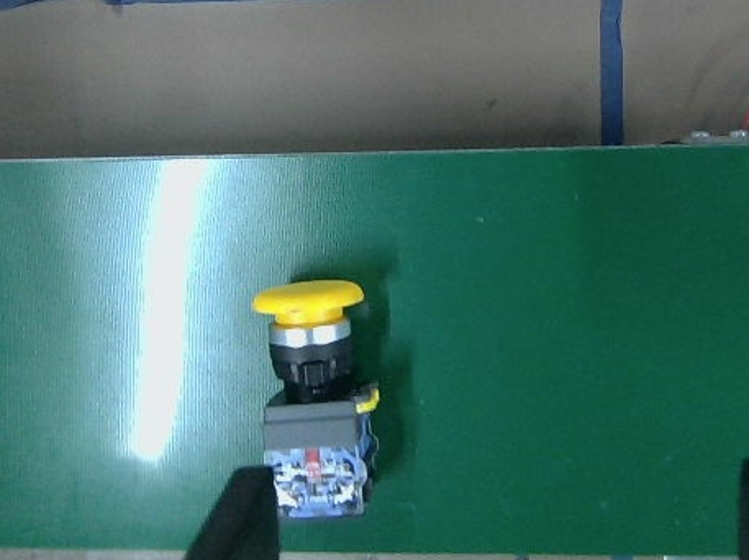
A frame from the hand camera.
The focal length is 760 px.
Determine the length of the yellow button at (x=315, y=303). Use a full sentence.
In the real world, the longest dimension of the yellow button at (x=315, y=303) is about 1.5 inches.

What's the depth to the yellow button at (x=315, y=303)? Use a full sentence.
The yellow button at (x=315, y=303) is at a depth of 10.4 inches.

